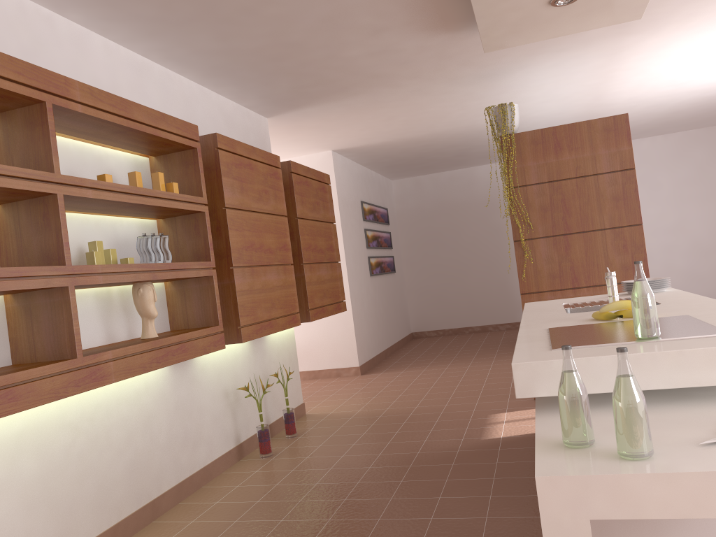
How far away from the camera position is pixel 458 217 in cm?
945

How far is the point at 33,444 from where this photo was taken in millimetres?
2480

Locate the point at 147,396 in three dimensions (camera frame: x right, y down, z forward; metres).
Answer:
(-1.09, 0.66, 3.21)

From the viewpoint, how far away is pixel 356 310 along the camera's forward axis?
6996mm

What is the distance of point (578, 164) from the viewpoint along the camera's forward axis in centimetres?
452

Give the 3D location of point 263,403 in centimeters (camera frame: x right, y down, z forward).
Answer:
(-68, 98, 448)

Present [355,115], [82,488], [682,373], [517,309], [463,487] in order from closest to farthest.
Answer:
[682,373]
[82,488]
[463,487]
[355,115]
[517,309]

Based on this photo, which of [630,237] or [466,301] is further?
[466,301]

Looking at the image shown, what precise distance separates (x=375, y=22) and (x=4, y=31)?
185cm

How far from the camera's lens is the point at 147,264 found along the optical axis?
273 cm

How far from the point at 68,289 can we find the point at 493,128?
3.40 m

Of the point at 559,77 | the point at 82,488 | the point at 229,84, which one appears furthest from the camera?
the point at 559,77

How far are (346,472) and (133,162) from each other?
80.6 inches

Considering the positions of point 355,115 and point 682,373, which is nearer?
point 682,373

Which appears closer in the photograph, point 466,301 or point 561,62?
point 561,62

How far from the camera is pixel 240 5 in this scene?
3.08m

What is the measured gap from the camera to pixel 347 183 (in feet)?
23.8

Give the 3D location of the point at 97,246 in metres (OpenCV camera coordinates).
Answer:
(-1.12, -0.09, 2.67)

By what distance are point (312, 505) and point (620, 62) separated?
405 cm

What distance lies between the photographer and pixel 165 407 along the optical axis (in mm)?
3343

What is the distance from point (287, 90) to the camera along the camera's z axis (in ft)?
14.8

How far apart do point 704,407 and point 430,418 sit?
9.86ft

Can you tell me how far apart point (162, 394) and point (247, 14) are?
2.04 metres
